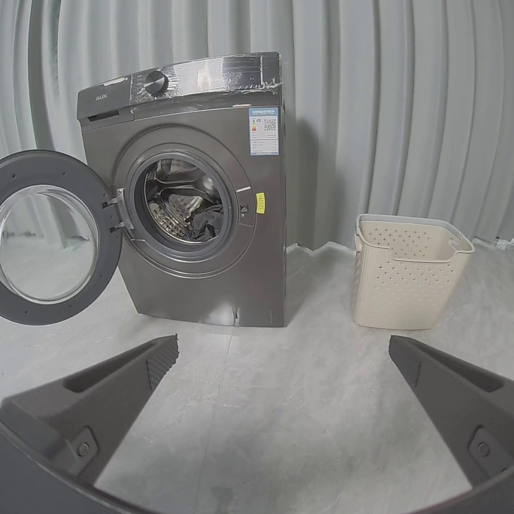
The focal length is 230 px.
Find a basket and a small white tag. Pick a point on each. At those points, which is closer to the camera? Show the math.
Basket: at (428, 262), depth ≈ 61.8 cm
Small white tag: at (262, 117), depth ≈ 49.9 cm
Comparison: 49.9 < 61.8
Closer to the camera: small white tag
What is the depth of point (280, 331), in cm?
78.3
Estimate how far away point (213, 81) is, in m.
0.462
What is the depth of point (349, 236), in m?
1.292
